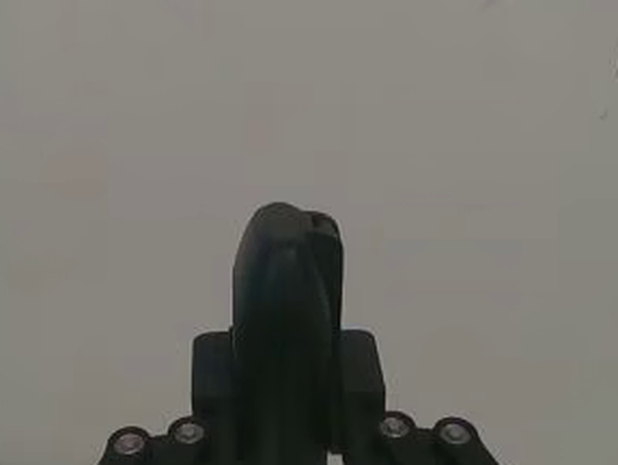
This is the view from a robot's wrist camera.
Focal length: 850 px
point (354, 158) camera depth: 51.9 centimetres
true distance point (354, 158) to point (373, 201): 3.0 centimetres
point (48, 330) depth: 60.3 centimetres
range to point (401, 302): 55.1 centimetres
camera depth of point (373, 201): 52.9 centimetres
